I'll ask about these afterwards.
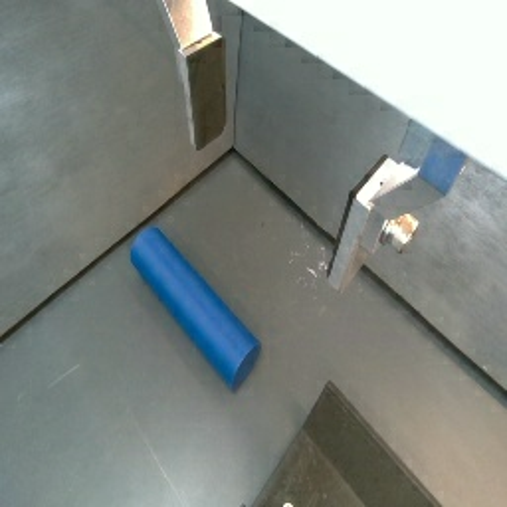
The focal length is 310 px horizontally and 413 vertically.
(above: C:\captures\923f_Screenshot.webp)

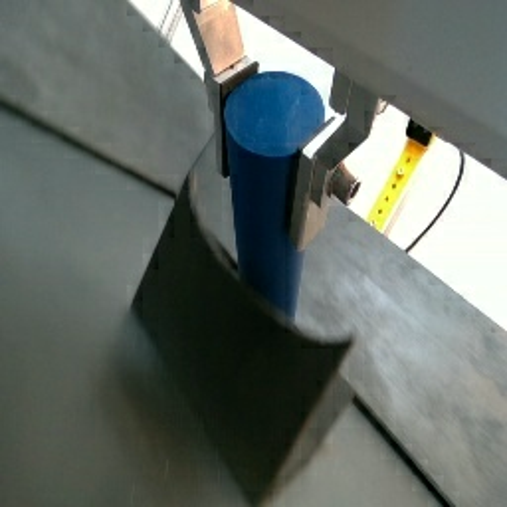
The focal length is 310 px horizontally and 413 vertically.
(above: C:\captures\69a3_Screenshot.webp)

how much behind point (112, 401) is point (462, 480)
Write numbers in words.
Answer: sixteen centimetres
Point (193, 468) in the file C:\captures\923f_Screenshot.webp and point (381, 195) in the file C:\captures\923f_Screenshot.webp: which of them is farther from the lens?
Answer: point (193, 468) in the file C:\captures\923f_Screenshot.webp
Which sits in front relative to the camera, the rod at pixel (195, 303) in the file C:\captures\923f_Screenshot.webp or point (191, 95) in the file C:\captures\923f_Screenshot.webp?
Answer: point (191, 95) in the file C:\captures\923f_Screenshot.webp
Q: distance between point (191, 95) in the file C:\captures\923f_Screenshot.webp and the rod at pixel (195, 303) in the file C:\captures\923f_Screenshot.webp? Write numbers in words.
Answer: seventeen centimetres
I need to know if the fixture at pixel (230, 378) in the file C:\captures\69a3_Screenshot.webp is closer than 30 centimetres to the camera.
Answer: yep
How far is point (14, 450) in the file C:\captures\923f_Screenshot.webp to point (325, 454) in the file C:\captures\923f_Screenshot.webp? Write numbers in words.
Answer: twenty-six centimetres
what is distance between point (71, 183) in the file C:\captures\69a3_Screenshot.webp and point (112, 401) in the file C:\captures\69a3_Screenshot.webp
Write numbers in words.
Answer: twenty-one centimetres
